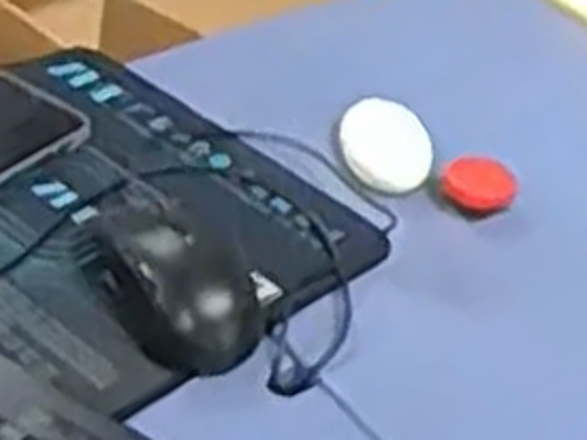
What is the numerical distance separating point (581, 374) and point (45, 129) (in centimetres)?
29.6

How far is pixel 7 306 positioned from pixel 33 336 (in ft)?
0.081

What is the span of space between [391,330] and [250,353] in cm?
7.2

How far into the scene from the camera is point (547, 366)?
0.724 m

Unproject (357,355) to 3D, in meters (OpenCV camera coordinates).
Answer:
(0.029, 0.061, 0.700)

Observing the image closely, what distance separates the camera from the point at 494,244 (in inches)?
32.34

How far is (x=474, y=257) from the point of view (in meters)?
0.804

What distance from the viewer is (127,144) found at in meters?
0.812

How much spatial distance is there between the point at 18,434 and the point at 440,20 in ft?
1.508

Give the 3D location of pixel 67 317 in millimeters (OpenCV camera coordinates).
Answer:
(-102, 44, 701)

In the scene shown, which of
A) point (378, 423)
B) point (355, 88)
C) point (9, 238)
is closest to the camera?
point (378, 423)

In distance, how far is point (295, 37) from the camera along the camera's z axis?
3.059 ft

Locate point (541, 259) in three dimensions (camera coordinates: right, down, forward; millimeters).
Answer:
(127, 20, 807)

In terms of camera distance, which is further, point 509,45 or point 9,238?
point 509,45

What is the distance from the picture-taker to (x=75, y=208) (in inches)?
30.06

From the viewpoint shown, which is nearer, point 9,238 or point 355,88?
point 9,238

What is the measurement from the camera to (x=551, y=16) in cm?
97.4

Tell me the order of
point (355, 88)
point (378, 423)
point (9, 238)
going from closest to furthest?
point (378, 423) → point (9, 238) → point (355, 88)

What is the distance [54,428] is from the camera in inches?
23.84

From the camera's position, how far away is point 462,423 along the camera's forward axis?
2.216 ft

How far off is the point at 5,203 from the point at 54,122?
6.5cm

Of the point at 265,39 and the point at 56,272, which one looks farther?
the point at 265,39

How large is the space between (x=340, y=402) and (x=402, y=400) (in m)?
0.028
